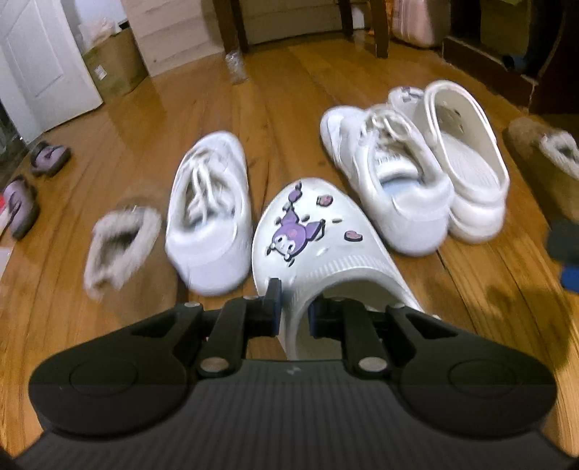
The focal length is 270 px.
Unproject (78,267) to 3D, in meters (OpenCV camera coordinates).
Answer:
(-0.335, 0.058, 0.323)

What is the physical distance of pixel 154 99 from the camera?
68.2cm

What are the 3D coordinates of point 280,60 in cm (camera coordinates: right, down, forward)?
(-3.6, -50.0, 68.9)

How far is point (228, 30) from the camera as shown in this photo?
500mm

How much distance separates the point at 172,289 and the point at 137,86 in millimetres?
1015

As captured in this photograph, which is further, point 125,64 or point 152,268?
point 125,64

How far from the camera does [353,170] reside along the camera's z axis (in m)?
0.267

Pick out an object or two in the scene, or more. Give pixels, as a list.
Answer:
- charm clog (311, 231)

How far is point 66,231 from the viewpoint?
38.2 centimetres

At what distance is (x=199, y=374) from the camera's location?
0.189ft

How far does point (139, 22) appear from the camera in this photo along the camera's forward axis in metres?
0.709

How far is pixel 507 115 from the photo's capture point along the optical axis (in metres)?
0.399

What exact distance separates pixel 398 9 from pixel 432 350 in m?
0.981

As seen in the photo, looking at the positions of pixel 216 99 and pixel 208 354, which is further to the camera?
pixel 216 99

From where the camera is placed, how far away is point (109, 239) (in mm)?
235

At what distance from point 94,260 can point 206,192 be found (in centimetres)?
13.8

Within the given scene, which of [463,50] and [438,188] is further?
[463,50]

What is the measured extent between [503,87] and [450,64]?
21.5cm
